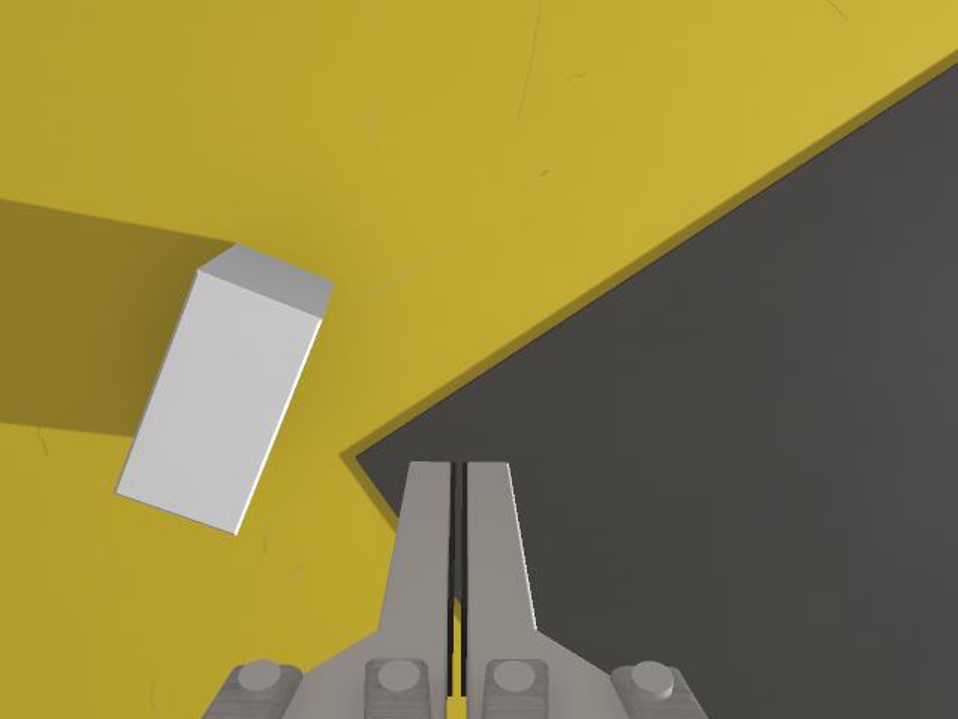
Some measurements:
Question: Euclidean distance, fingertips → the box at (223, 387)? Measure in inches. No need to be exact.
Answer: 4 in.

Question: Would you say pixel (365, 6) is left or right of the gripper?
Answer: Left.

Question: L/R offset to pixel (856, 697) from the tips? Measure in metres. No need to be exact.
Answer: 0.15 m to the right.

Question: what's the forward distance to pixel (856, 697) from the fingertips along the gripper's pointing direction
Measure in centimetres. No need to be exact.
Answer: 14 cm.

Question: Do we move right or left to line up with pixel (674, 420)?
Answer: Right.

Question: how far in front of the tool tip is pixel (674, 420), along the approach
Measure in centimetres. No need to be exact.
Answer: 17 cm.

